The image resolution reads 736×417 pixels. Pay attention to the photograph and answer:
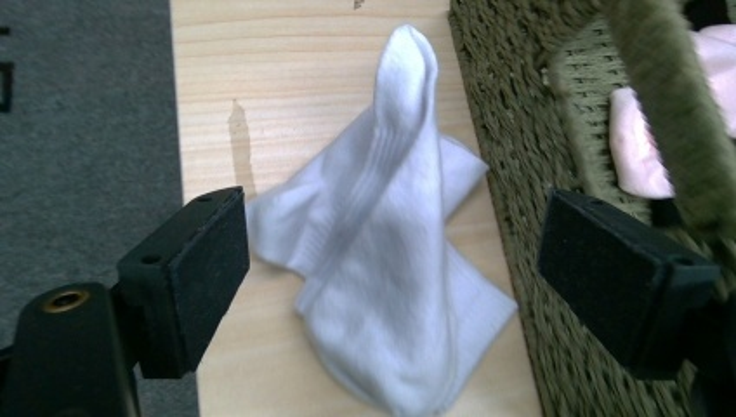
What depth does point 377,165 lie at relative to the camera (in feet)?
0.529

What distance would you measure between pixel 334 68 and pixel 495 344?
0.583 ft

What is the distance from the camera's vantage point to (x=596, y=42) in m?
0.250

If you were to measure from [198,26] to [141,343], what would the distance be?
202 millimetres

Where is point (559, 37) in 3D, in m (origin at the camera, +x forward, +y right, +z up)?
(0.150, 0.077, 0.069)

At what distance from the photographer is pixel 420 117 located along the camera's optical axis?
0.151 metres

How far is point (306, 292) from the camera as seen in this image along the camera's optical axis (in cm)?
17.6

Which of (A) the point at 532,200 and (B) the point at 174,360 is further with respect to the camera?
(A) the point at 532,200

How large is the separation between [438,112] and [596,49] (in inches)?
4.83

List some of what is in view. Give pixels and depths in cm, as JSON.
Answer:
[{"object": "sock", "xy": [382, 252], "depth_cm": 15.3}, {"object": "basket wall", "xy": [538, 131], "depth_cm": 17.2}]

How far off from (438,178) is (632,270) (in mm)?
84

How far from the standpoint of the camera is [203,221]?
0.080m

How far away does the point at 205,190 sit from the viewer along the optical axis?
19.3 cm

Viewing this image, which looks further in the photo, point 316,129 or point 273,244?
point 316,129

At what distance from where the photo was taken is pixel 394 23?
9.27 inches

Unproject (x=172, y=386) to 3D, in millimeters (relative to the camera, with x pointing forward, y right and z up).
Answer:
(704, -368, -334)

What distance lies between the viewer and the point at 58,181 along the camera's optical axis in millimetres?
775
